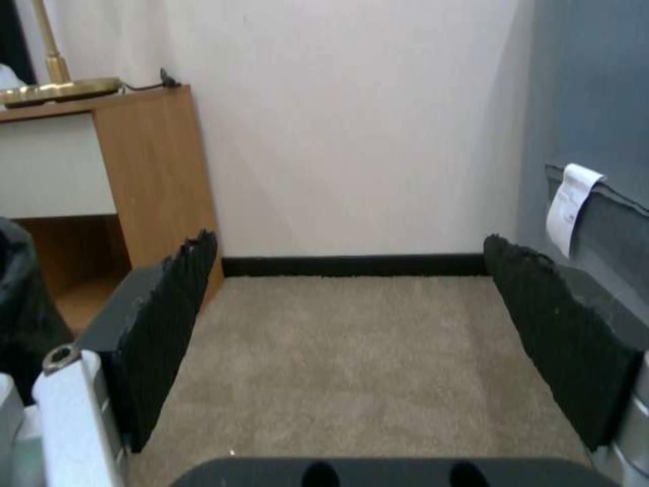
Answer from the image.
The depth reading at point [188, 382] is 701 mm.
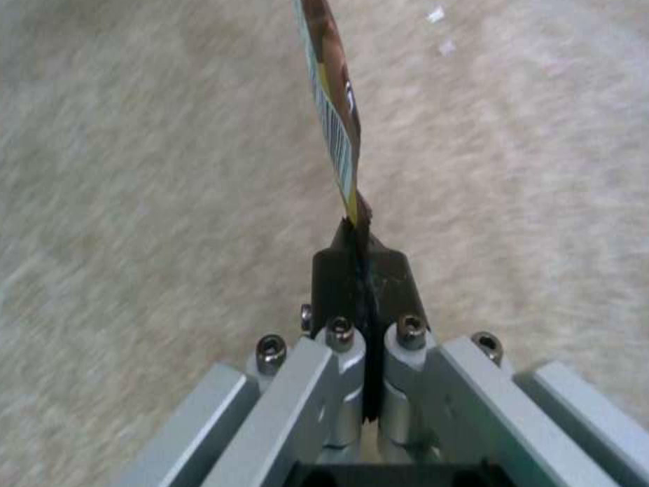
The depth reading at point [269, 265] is 171 mm.
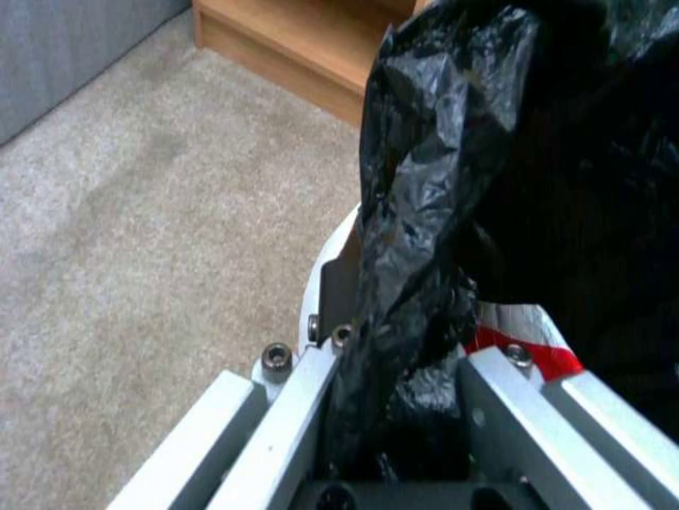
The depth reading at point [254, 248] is 457 mm.
